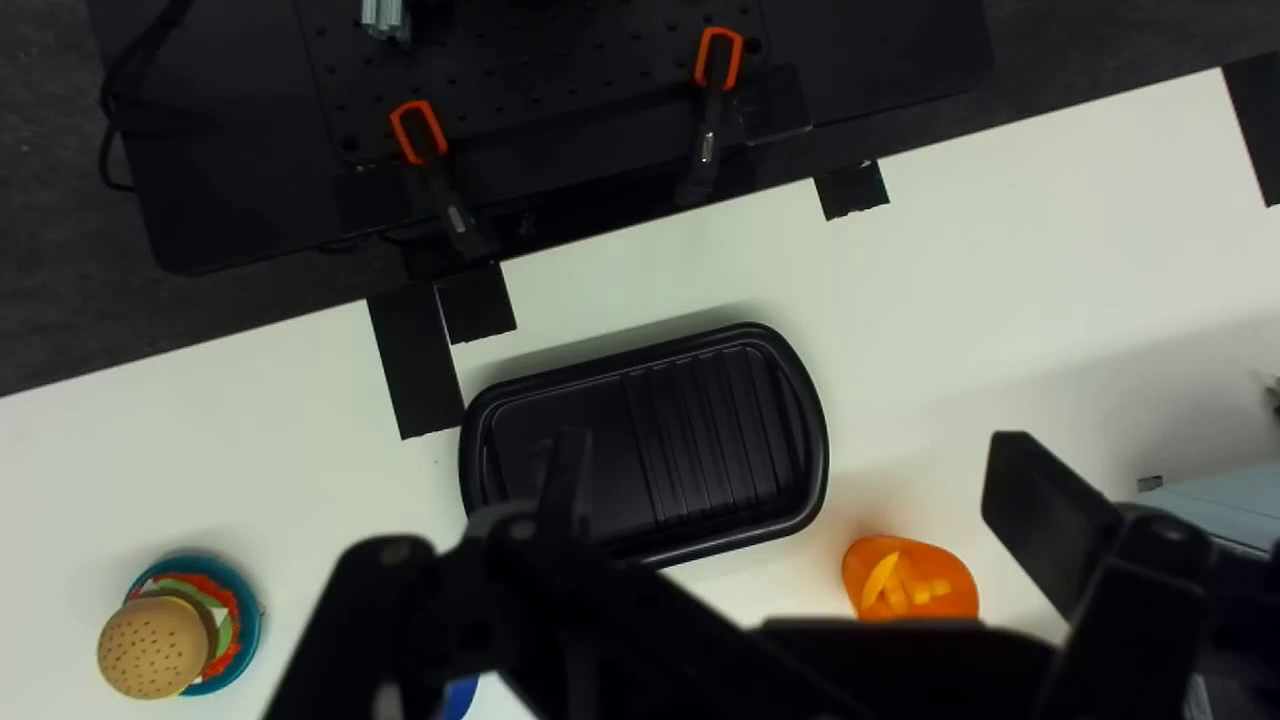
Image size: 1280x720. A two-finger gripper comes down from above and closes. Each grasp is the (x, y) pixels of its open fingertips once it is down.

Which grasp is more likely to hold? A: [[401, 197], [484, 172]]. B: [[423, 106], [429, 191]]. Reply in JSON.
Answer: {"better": "A", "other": "too_narrow"}

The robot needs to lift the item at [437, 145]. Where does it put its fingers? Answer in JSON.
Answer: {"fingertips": [[412, 189], [466, 165]]}

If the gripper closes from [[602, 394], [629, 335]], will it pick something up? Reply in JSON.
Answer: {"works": false, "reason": "off_balance"}

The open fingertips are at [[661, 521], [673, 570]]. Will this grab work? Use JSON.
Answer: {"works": true}

